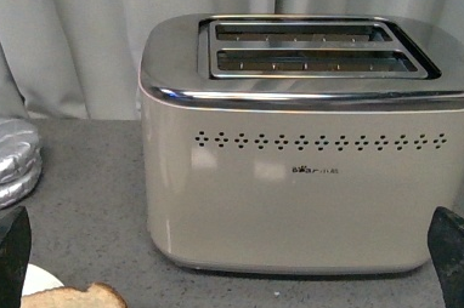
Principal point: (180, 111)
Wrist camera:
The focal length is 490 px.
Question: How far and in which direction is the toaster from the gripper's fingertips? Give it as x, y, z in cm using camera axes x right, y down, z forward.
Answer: 7.9, -0.2, 22.8

